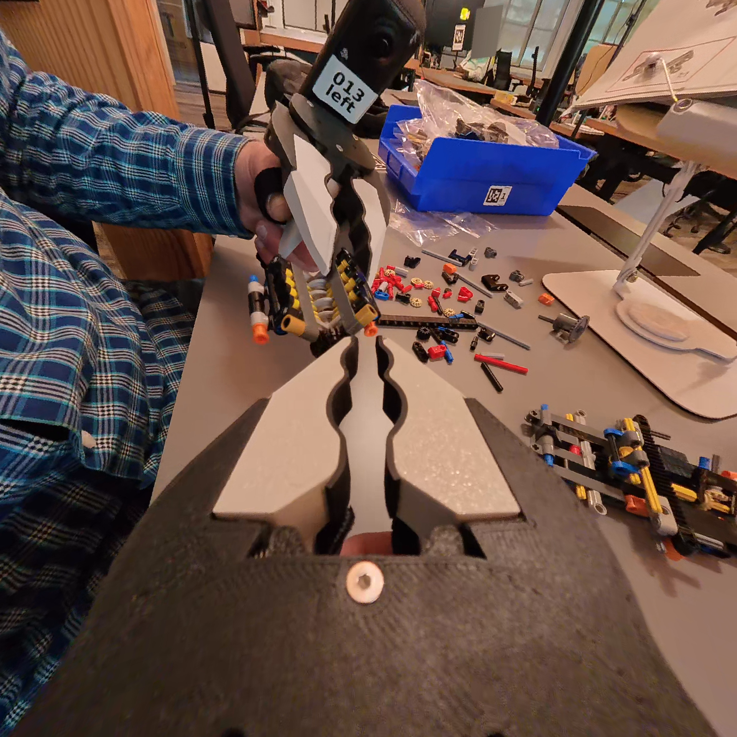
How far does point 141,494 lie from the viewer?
0.224 m

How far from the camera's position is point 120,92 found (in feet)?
1.665

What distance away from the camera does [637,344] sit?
0.324 m

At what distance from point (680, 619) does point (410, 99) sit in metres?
1.818

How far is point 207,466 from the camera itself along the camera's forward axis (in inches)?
2.87

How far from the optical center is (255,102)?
2.990ft

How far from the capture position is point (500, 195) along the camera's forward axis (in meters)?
0.507

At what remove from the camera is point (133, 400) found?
0.202 metres

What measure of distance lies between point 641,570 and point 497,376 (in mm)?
150

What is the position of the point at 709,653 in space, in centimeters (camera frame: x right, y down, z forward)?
(17.2, 14.4, 15.6)

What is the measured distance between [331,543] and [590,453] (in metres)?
0.186

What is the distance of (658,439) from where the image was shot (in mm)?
246

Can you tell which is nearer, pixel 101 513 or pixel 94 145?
pixel 101 513

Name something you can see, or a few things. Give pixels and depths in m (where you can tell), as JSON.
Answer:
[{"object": "small black gear", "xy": [325, 339]}, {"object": "table", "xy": [223, 359], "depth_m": 0.246}, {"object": "long black beam", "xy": [427, 321], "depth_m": 0.301}, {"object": "blue bin", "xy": [482, 175], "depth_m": 0.472}, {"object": "red axle", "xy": [500, 364], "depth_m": 0.277}]

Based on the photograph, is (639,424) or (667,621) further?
(639,424)

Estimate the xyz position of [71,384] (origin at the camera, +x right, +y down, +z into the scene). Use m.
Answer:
(-0.145, 0.008, 0.151)

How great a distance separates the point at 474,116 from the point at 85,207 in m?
0.495

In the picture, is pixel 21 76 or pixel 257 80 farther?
pixel 257 80
